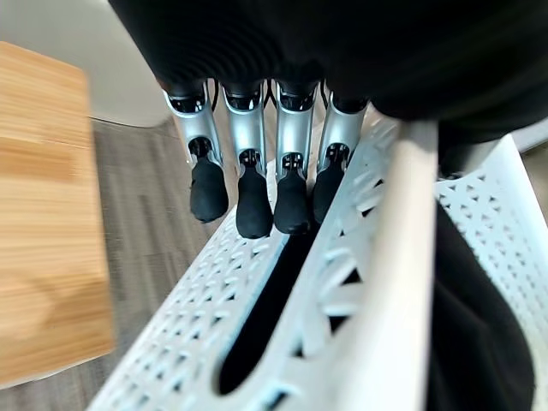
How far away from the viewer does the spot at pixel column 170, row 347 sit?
11.7cm

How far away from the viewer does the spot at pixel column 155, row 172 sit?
85.5cm

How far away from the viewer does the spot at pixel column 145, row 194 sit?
80.2cm

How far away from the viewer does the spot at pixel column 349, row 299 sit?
6.2cm

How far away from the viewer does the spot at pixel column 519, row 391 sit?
8.1cm

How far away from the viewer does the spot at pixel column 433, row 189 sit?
7.7cm

